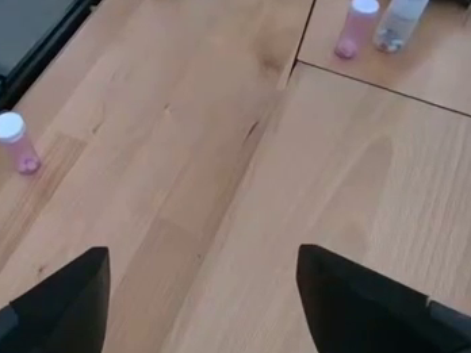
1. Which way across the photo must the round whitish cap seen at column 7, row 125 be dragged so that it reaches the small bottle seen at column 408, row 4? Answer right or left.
right
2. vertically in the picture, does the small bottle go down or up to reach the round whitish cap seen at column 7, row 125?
down
